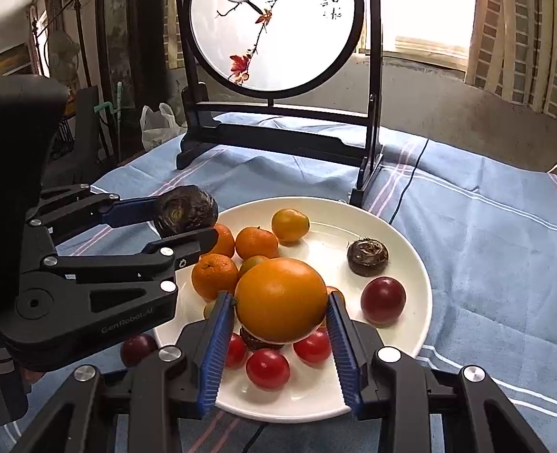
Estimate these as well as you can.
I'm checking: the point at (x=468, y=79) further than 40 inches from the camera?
no
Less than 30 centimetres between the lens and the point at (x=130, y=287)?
yes
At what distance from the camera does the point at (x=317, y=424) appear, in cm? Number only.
17.7
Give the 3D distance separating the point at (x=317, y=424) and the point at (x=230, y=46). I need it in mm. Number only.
507
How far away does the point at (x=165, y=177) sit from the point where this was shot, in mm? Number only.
504
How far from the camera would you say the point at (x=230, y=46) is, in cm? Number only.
40.9
